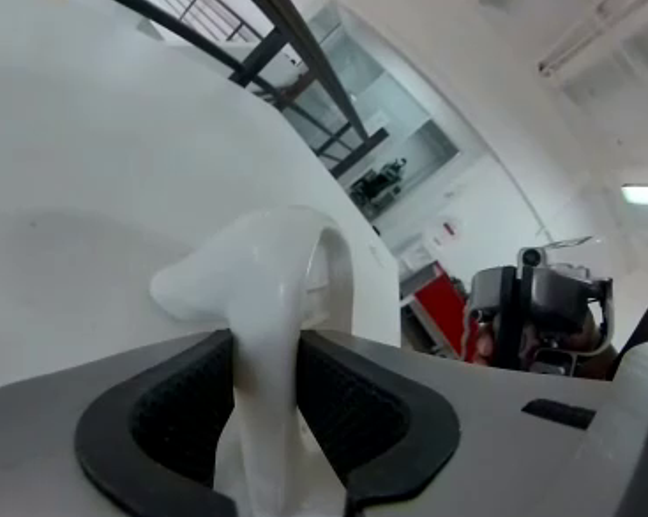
(1) Tell me how far it is between the point at (429, 180) and the point at (99, 119).
A) 35.4 feet B) 22.6 feet
Solution: B
(2) the point at (454, 164) vs the point at (437, 253), which is further away
A) the point at (454, 164) B) the point at (437, 253)
Solution: A
(3) By how much does the camera's distance to the point at (396, 212) exceed its distance to the point at (203, 83)?
A) 11.6 feet B) 19.9 feet C) 34.1 feet
Solution: B
(4) So how far away from us is the point at (429, 180) in this picture?
A) 20.5 feet B) 14.0 feet
Solution: A
(5) camera to the point at (99, 119) longer than camera to the point at (375, 59)?
A) No B) Yes
Solution: A
